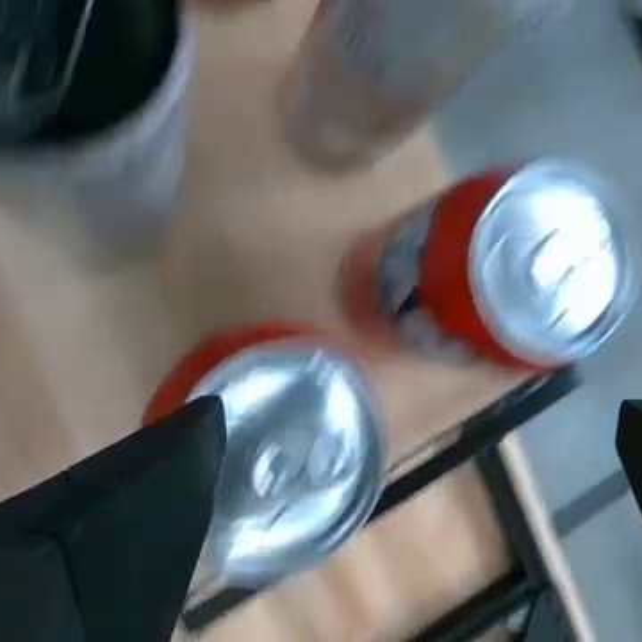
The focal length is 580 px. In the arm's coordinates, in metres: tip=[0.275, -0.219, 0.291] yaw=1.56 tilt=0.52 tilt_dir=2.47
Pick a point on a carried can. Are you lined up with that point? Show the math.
Carried can: at (491, 279)
Spot straight below the gripper: (249, 365)
Error right in the picture ~ 0.034 m
Error up in the picture ~ 0.031 m
Picture right, in the arm's axes = (cos(yaw), sin(yaw)) = (cos(1.56), sin(1.56)) = (0.011, 1.000)
Picture up, in the arm's axes = (-sin(yaw), cos(yaw)) = (-1.000, 0.011)
Move = error right * picture right + error up * picture up = 0.034 * (0.011, 1.000) + 0.031 * (-1.000, 0.011) = (-0.031, 0.034) m
Goal = tip + move = (0.275, -0.219) + (-0.031, 0.034) = (0.244, -0.185) m
Distance to move = sqrt((-0.031)**2 + 0.034**2) = 0.046 m
Lined up (within 0.02 m)? 0.046 >= 0.02, so no
